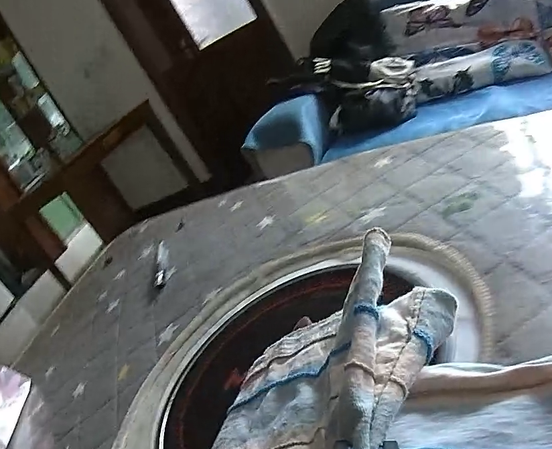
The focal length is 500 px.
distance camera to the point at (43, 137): 3.57 m
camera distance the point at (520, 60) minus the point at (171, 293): 0.89 m
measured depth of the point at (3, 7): 2.81 m
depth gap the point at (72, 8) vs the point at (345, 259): 2.21 m
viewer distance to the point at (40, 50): 2.93 m
